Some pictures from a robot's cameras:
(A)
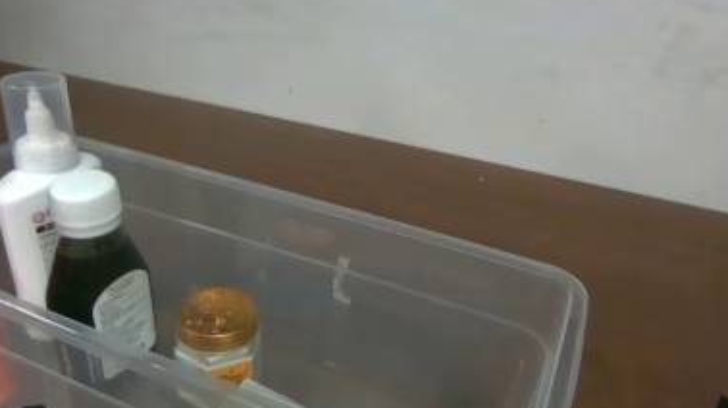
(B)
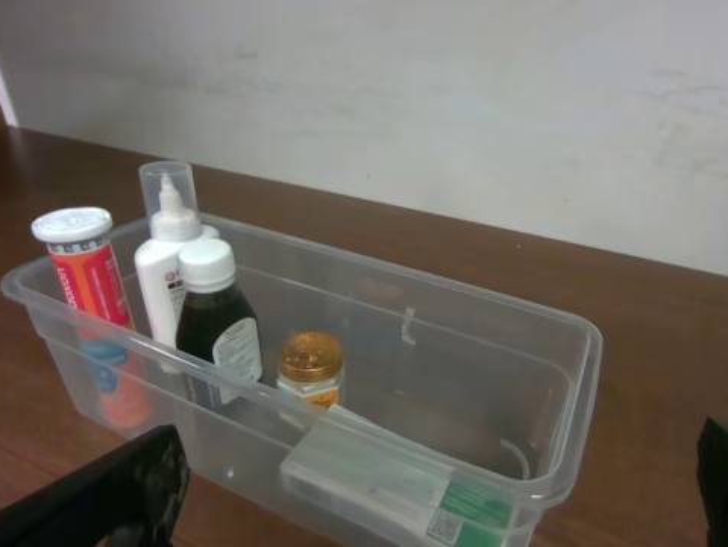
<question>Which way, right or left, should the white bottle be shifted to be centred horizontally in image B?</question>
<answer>right</answer>
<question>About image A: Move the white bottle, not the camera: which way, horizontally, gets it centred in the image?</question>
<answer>right</answer>
